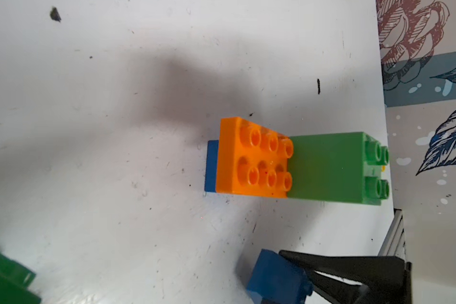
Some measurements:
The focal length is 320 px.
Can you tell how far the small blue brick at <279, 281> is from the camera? 0.230 m
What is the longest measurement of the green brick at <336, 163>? 0.045 m
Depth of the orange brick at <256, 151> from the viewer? 0.150 m
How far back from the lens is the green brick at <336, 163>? 0.156 m
